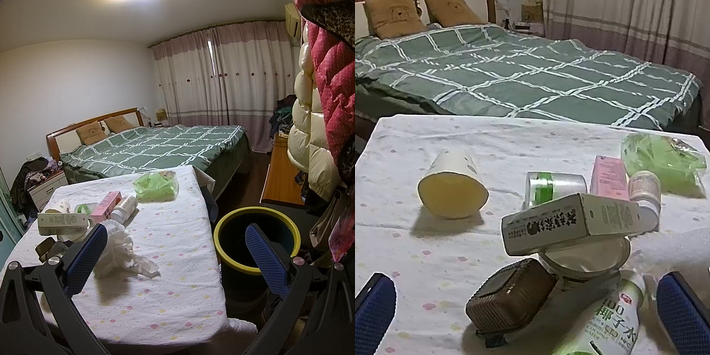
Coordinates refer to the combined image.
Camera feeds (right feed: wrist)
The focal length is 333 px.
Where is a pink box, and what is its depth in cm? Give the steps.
Location: (609, 178)
Edge pixels: (591, 174), (627, 180)
Size in the image = √((627 - 591)² + (180 - 174)²) = 36 px
Physical size ≈ 4.7 cm
Distance from the camera = focal length · physical size / size in the image = 333 · 4.7 / 36 = 43.5 cm
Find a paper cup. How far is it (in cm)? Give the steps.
Location: (454, 192)
Edge pixels: (420, 199), (479, 173)
Size in the image = √((479 - 420)² + (199 - 173)²) = 64 px
Physical size ≈ 7.7 cm
Distance from the camera = focal length · physical size / size in the image = 333 · 7.7 / 64 = 40.1 cm
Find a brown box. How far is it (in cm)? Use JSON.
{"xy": [511, 301], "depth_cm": 23.6}
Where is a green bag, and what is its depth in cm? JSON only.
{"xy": [664, 162], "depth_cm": 51.0}
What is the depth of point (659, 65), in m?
2.192
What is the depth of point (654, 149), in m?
0.538
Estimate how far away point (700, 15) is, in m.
2.450
